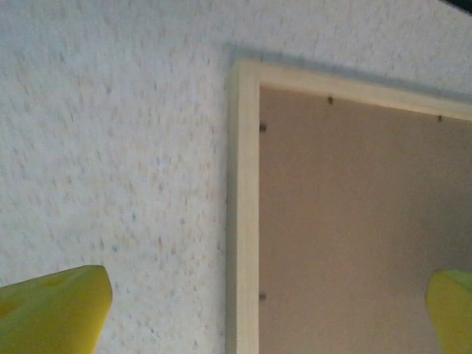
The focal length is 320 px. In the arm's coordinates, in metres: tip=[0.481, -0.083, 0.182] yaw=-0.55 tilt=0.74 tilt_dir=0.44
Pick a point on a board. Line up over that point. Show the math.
Board: at (369, 234)
Going straight down, the gripper lands at: (169, 238)
Offset right in the picture ≈ 0.186 m
Offset up in the picture ≈ -0.002 m
Picture right, in the arm's axes = (cos(yaw), sin(yaw)) = (cos(-0.55), sin(-0.55)) = (0.853, -0.523)
Picture up, in the arm's axes = (-sin(yaw), cos(yaw)) = (0.523, 0.853)
Move = offset right × picture right + offset up × picture up = 0.186 × (0.853, -0.523) + (-0.002) × (0.523, 0.853) = (0.158, -0.099) m
Target = tip + move = (0.481, -0.083) + (0.158, -0.099) = (0.639, -0.182) m
Distance to move = √(0.158² + (-0.099)²) = 0.186 m
Lined up before moving (within 0.02 m)? 0.186 ≥ 0.02, so no
